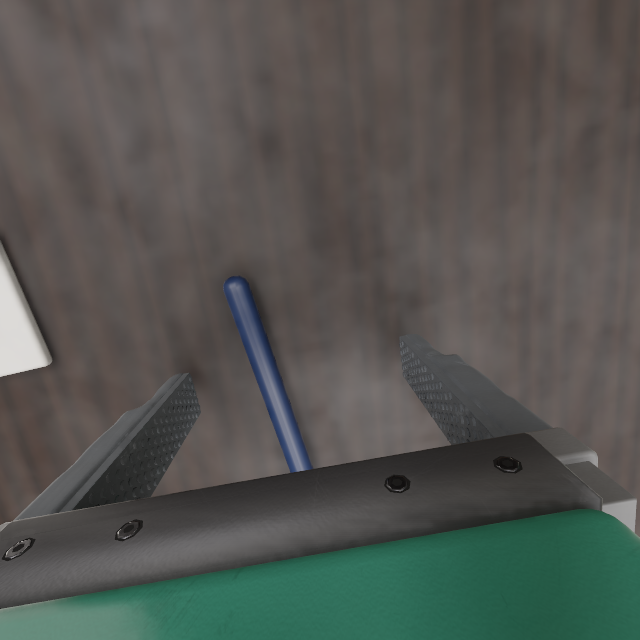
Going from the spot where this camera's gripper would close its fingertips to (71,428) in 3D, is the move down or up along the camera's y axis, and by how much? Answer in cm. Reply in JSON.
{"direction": "down", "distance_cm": 3.5}

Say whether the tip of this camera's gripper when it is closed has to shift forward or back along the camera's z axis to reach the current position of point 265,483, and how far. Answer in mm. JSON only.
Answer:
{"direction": "back", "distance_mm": 114}

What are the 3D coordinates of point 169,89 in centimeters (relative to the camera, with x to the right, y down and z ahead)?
(-7.3, -11.2, 16.6)

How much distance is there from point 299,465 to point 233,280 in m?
0.114

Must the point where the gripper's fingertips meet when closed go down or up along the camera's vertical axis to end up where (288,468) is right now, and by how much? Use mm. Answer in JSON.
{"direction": "down", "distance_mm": 65}

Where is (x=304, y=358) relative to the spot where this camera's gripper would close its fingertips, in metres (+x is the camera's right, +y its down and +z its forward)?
(0.002, -0.007, 0.017)

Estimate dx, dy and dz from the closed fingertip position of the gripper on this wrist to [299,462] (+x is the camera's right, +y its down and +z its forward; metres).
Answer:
(-0.001, 0.055, 0.018)

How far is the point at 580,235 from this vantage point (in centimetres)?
19.1

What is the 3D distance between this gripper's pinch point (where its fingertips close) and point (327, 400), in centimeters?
3.5

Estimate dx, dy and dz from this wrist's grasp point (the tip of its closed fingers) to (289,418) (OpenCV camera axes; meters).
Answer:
(-0.006, 0.027, 0.013)

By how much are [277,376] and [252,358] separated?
0.018m

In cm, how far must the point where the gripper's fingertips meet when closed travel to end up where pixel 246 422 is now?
5.3

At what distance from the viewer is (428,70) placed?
169 mm

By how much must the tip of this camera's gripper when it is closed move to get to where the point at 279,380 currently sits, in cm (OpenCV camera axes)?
(-1.1, 0.5, 0.9)

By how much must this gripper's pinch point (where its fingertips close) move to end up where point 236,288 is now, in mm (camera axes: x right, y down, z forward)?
(-32, -46, -7)

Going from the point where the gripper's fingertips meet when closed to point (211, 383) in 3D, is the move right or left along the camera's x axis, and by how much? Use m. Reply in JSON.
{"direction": "left", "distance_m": 0.052}

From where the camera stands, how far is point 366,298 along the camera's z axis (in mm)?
194

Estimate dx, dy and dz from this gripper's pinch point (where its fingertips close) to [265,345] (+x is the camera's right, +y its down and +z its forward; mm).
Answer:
(-18, -15, 3)

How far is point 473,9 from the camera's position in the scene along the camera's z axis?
0.536ft
